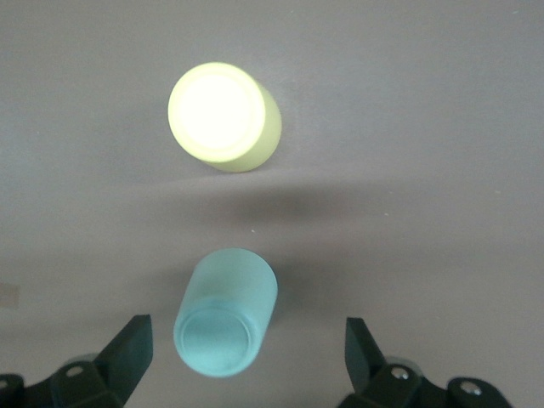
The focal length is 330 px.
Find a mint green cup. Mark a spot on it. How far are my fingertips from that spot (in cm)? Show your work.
Where the fingertips would meet: at (252, 325), depth ≈ 16.4 cm
Mint green cup: at (231, 293), depth ≈ 21.4 cm
Forward = object depth − fingertip depth = 21.4 − 16.4 = 5.0 cm
Right of the fingertips ≈ -1.7 cm
Down from the fingertips ≈ -0.2 cm
Total distance = √(forward² + right² + down²) = √(5.0² + (-1.7)² + (-0.2)²) = 5.3 cm
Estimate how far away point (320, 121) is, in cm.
26.7
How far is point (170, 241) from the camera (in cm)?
28.5
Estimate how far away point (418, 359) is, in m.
0.30
